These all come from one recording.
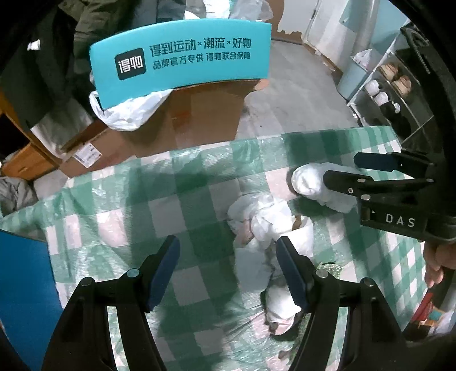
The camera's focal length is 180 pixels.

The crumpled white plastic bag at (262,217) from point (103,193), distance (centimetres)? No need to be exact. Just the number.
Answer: 15
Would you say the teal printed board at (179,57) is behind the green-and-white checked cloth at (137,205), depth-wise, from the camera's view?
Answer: Yes
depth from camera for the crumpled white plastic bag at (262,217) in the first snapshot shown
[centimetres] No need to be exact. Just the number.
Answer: 14
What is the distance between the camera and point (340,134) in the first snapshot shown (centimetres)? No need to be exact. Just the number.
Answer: 20
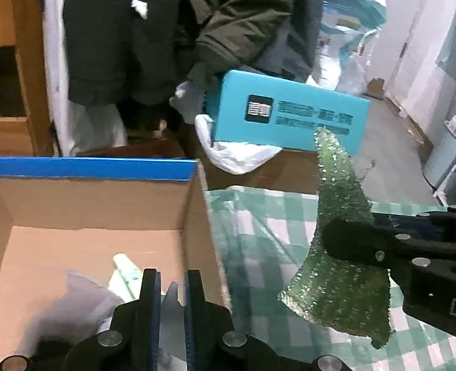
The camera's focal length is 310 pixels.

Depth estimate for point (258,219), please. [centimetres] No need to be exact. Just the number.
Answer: 39
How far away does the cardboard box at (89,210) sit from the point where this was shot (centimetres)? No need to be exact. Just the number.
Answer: 31
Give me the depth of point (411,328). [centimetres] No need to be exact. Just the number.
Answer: 35
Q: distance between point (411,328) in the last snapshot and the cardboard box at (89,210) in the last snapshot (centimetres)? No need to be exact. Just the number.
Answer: 46
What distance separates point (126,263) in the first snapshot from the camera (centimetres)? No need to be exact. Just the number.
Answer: 13
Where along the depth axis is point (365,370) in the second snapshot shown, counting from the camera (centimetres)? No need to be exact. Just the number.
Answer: 30
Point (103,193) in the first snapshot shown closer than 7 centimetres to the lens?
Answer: No
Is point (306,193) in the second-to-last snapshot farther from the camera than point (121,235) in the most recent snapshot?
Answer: No
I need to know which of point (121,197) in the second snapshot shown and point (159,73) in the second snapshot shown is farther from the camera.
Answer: point (159,73) in the second snapshot shown
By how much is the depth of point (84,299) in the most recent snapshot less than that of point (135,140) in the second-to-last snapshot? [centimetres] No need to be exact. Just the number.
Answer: 17
